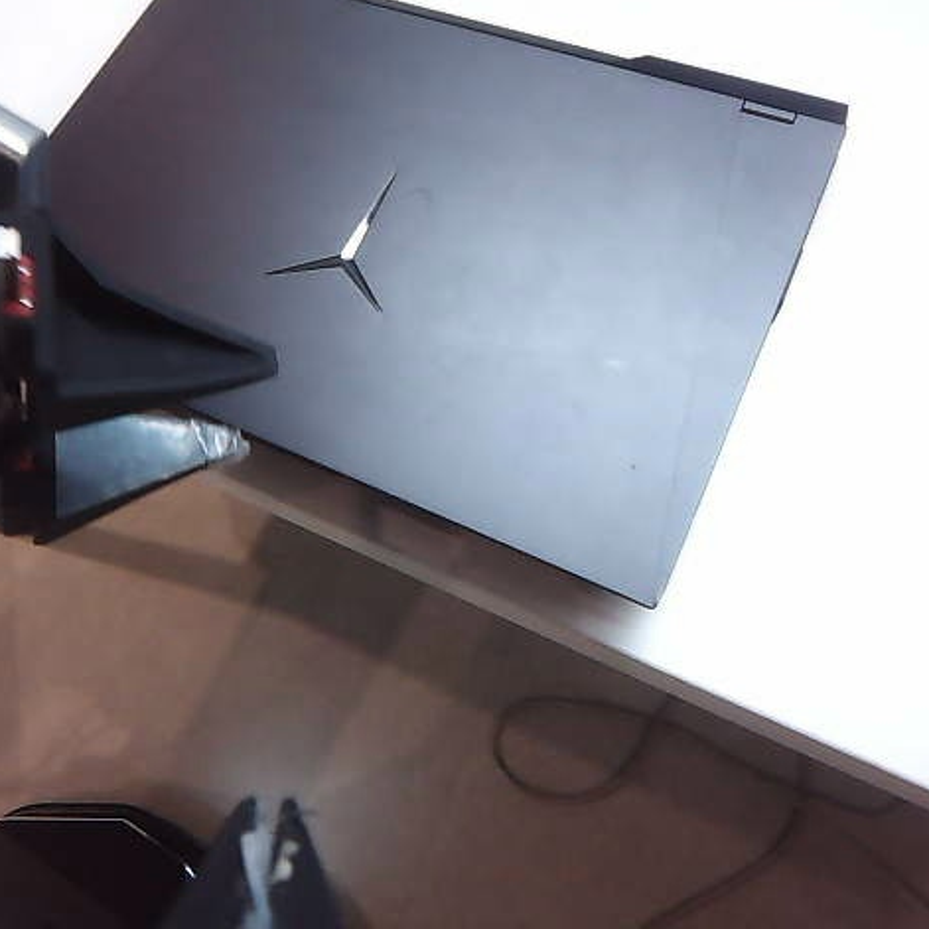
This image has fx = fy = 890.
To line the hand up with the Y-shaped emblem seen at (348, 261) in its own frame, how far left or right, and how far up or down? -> right 0.1 in, down 2.3 in
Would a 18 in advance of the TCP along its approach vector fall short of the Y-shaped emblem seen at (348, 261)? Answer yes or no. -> no
